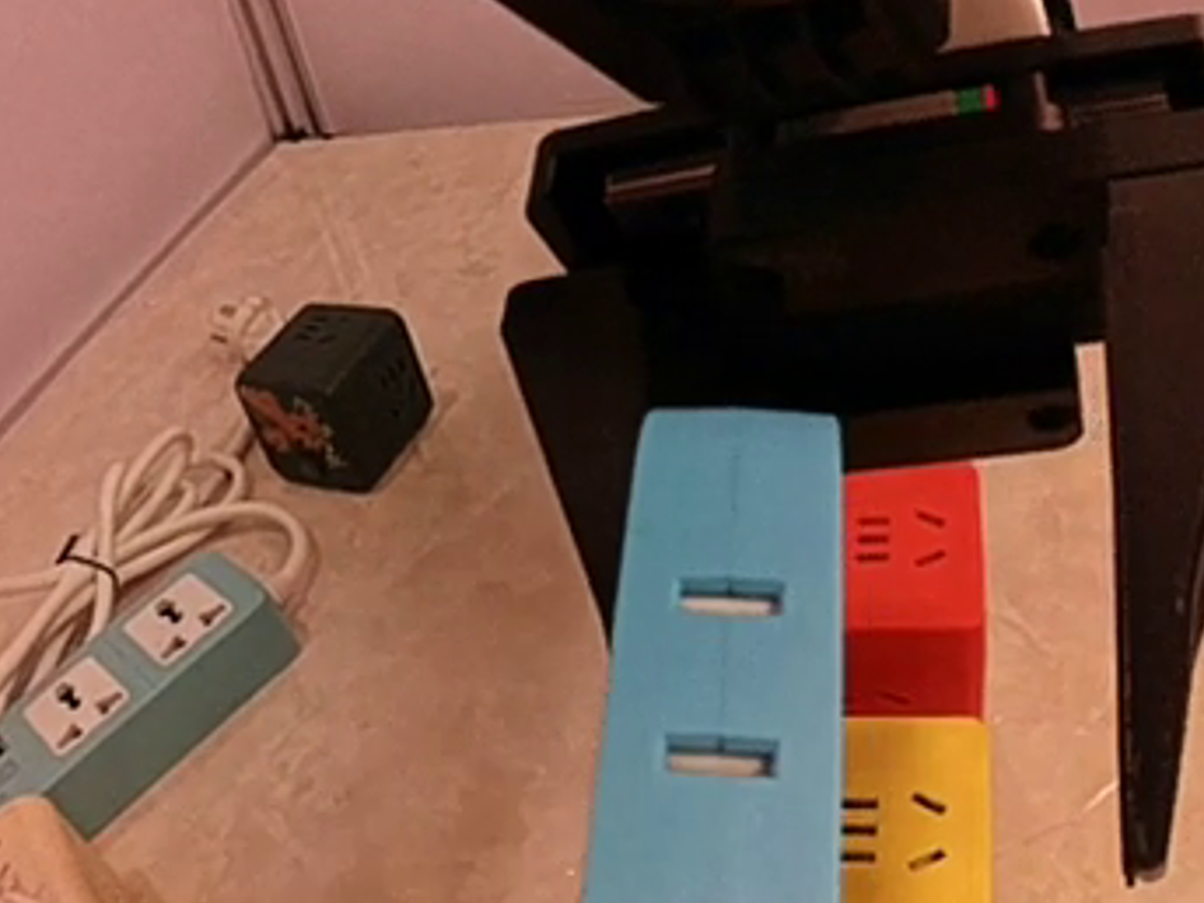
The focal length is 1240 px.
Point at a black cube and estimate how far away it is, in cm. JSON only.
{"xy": [334, 393], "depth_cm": 47.3}
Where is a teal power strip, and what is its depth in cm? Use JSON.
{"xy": [201, 642], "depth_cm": 40.6}
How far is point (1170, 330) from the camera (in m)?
0.13
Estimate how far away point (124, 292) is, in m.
0.74
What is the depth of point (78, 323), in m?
0.70
